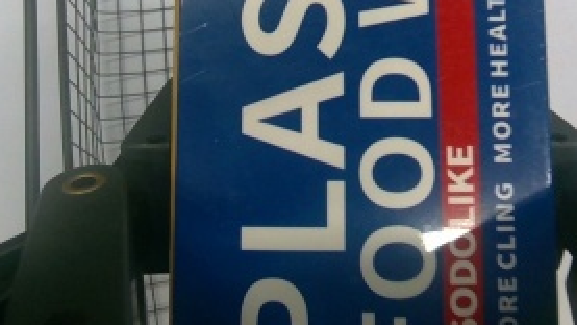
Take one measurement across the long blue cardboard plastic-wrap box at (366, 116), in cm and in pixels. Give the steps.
Real size ≈ 6.0 cm
Endpoints: (176, 116), (546, 116)
Size in pixels = 546 - 176 = 370 px
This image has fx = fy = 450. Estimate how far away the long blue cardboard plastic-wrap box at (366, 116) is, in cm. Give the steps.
Depth = focal length × real size / size in pixels = 450 × 6.0 / 370 = 7.3 cm
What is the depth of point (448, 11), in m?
0.07
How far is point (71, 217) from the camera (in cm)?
6.6
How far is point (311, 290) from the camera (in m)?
0.07
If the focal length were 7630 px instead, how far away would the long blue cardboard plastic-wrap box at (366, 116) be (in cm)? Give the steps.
Depth = focal length × real size / size in pixels = 7630 × 6.0 / 370 = 123.7 cm
